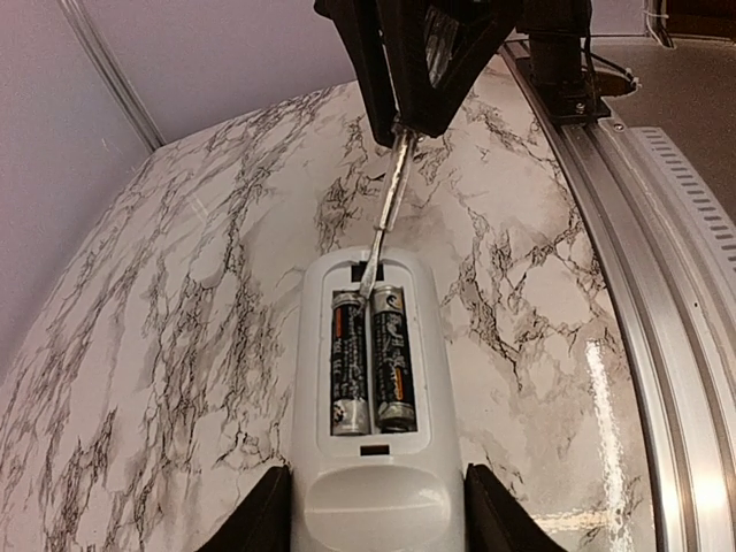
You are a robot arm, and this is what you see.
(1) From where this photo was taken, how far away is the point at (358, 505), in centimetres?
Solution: 7.7 cm from the camera.
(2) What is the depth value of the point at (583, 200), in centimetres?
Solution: 27.1 cm from the camera.
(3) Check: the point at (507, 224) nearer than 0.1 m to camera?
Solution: No
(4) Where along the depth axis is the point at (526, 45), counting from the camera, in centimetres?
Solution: About 51.6 cm.
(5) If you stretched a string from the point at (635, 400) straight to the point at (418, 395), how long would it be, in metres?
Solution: Around 0.153 m.
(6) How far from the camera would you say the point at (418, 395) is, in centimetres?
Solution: 9.4 cm from the camera.
